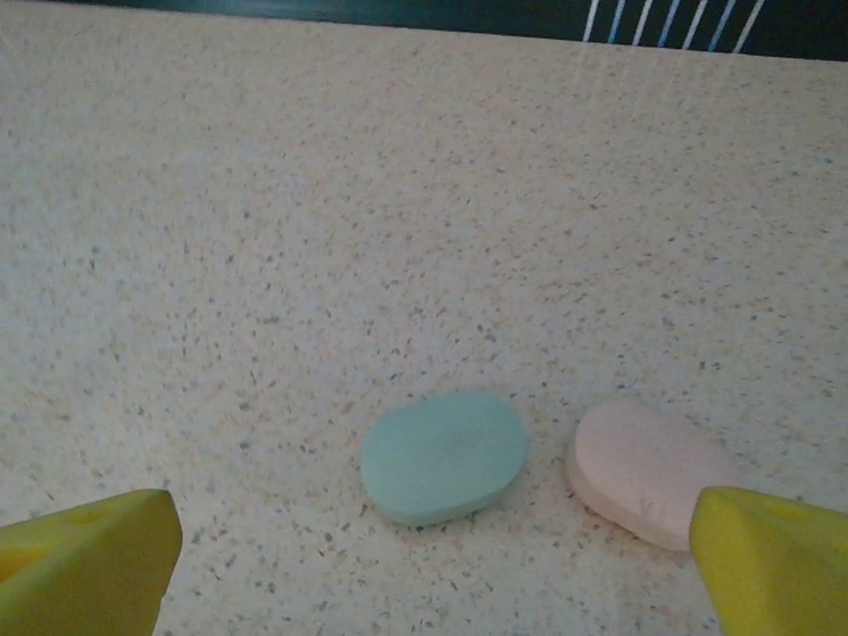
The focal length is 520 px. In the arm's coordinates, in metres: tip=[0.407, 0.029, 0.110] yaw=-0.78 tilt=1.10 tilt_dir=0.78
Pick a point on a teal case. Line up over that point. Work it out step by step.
Teal case: at (444, 456)
Going straight down, the gripper lands at: (425, 605)
Error right in the picture ≈ 0.007 m
Error up in the picture ≈ 0.043 m
Picture right, in the arm's axes = (cos(yaw), sin(yaw)) = (cos(-0.78), sin(-0.78)) = (0.711, -0.703)
Picture up, in the arm's axes = (-sin(yaw), cos(yaw)) = (0.703, 0.711)
Move = error right * picture right + error up * picture up = 0.007 * (0.711, -0.703) + 0.043 * (0.703, 0.711) = (0.035, 0.026) m
New position = tip + move = (0.407, 0.029) + (0.035, 0.026) = (0.442, 0.055) m
Distance to move = sqrt(0.035^2 + 0.026^2) = 0.044 m
Already lined up (within 0.02 m)? 0.044 >= 0.02, so no
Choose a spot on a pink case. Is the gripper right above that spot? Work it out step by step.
Pink case: at (647, 472)
Going straight down, the gripper lands at: (425, 605)
Error right in the picture ≈ 0.075 m
Error up in the picture ≈ 0.038 m
Picture right, in the arm's axes = (cos(yaw), sin(yaw)) = (cos(-0.78), sin(-0.78)) = (0.711, -0.703)
Picture up, in the arm's axes = (-sin(yaw), cos(yaw)) = (0.703, 0.711)
Move = error right * picture right + error up * picture up = 0.075 * (0.711, -0.703) + 0.038 * (0.703, 0.711) = (0.080, -0.026) m
New position = tip + move = (0.407, 0.029) + (0.080, -0.026) = (0.487, 0.003) m
Distance to move = sqrt(0.080^2 + (-0.026)^2) = 0.084 m
Lined up (within 0.02 m)? 0.084 >= 0.02, so no
